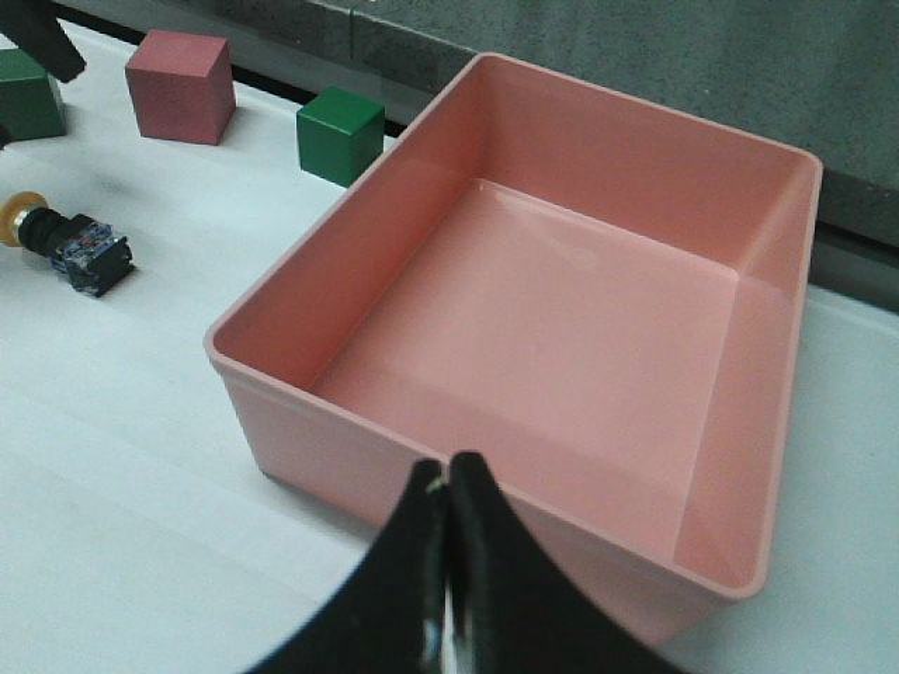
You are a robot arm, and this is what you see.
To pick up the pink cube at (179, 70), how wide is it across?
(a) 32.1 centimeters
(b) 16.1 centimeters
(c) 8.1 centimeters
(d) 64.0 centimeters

c

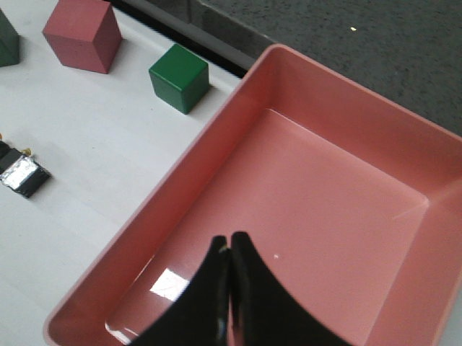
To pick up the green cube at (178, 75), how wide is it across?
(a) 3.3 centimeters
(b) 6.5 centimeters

b

